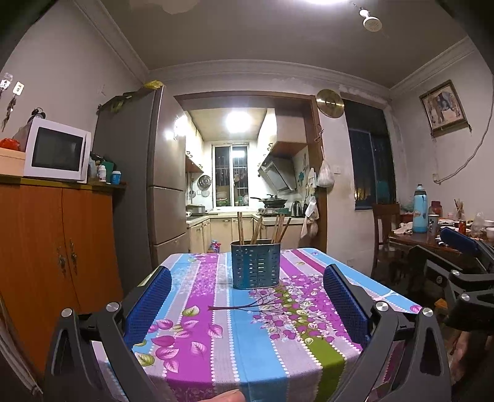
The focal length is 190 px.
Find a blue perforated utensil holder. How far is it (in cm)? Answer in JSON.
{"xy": [255, 265], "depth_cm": 54.1}
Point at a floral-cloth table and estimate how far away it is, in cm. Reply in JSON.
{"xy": [216, 334], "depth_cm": 32.4}
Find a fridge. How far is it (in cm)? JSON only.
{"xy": [145, 186], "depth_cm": 101.1}
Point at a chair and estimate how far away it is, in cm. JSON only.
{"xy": [384, 235], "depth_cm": 173.1}
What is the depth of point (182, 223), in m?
1.46
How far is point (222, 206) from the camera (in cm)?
397.4
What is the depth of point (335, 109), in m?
1.71
